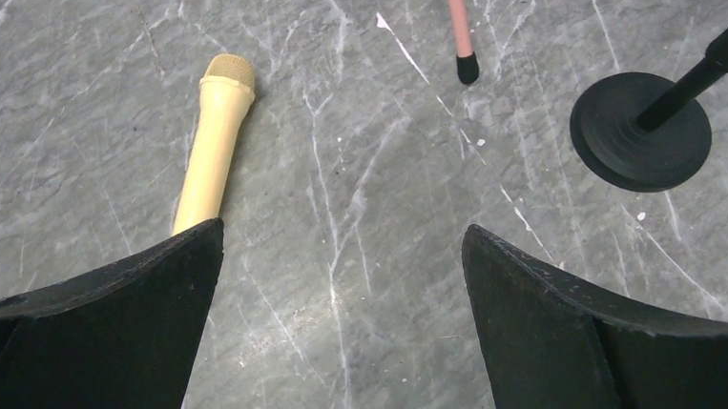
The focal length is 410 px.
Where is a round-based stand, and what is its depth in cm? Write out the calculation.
Location: (644, 160)
Edges: (586, 90), (692, 174)
Apparent size = sqrt((692 - 586)**2 + (174 - 90)**2) = 135 px
Actual size ~ 10.9 cm
Distance from the camera = focal length * actual size / apparent size = 410 * 10.9 / 135 = 33.1 cm
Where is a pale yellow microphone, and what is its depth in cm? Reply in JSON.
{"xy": [229, 80], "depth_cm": 35.8}
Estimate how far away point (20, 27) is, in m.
0.460
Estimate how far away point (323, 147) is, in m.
0.381
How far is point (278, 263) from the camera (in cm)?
34.9
